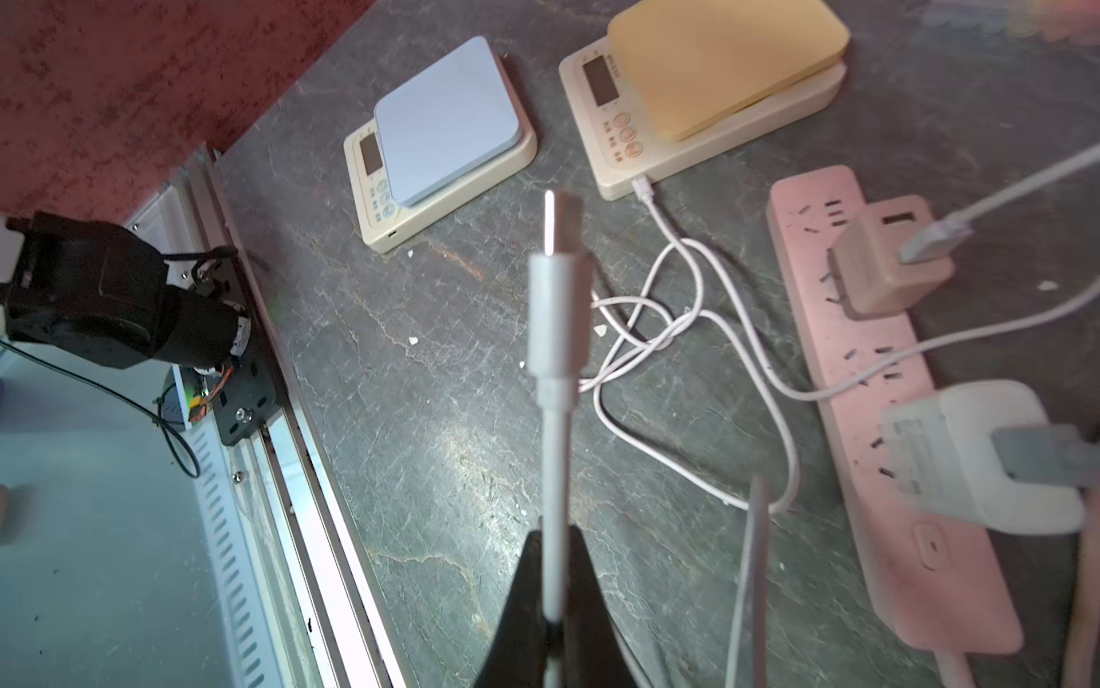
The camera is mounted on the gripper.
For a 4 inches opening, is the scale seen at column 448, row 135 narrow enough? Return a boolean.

false

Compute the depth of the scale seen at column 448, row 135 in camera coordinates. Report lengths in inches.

13.1

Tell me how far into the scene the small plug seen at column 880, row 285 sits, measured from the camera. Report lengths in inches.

6.9

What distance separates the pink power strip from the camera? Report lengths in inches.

6.7

